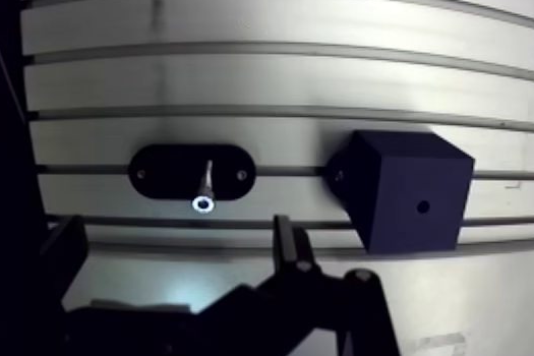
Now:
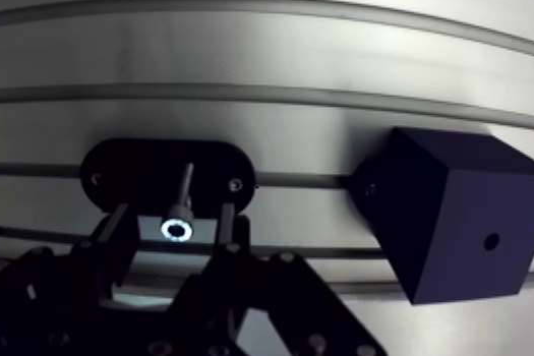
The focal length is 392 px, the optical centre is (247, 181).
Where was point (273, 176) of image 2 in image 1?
[268, 168]
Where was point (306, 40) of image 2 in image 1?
[288, 71]
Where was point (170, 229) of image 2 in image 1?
[199, 203]
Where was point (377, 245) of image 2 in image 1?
[348, 218]
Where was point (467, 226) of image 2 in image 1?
[401, 195]
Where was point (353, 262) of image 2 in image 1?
[331, 232]
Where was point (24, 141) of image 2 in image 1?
[83, 148]
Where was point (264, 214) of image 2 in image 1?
[263, 196]
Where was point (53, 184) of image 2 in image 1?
[105, 179]
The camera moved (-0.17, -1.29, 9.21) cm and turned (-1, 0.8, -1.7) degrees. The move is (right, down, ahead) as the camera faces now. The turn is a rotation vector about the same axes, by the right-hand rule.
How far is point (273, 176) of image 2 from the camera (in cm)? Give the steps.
Match in image 1: (268, 168)
Lens distortion: small
Corrected for the turn = (268, 168) rotated by (1, -0.8, 1.7) degrees = (263, 162)
Shift in y = 162 - 176 = -14 px
Pixels from centre = 162 - 181 = -19 px
Depth = (focal length * move down - pixels from centre * move ahead) / shift = (392 * (-1.29) - (-19) * 9.21) / (-14) = (-505.68 - (-174.99)) / (-14) = -330.69 / (-14) = 23.6 cm
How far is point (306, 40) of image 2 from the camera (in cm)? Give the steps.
Match in image 1: (288, 71)
Lens distortion: too large to triangulate
Depth ≈ 19.8 cm
